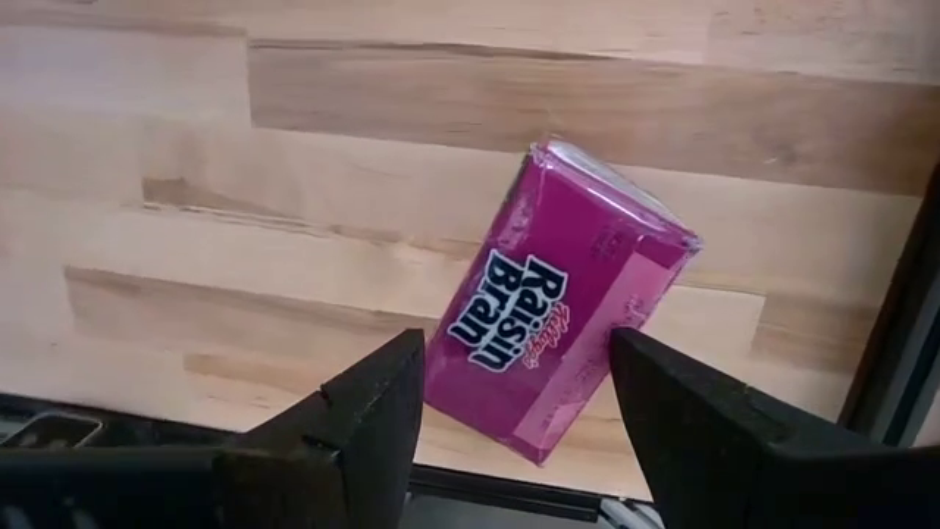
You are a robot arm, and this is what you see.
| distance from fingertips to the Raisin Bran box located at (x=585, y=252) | 25 mm |
